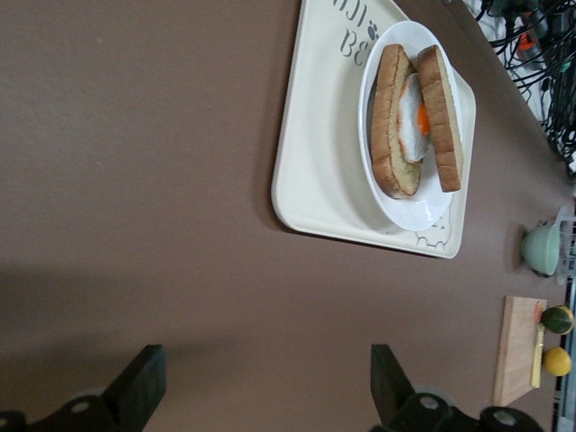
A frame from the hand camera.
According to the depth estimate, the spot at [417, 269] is 18.5 inches from the camera.
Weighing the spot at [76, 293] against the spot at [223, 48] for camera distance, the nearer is the spot at [76, 293].
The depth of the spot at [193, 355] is 9.7 inches.
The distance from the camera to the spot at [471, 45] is 21.6 inches.
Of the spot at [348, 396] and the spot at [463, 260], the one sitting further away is the spot at [463, 260].
